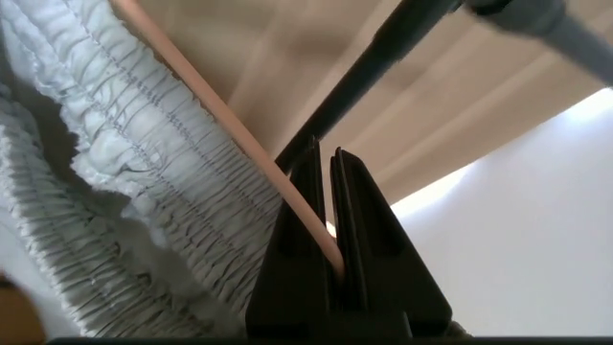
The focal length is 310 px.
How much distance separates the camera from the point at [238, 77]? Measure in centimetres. 60.6
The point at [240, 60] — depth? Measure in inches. 22.3
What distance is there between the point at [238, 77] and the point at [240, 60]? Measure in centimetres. 4.6
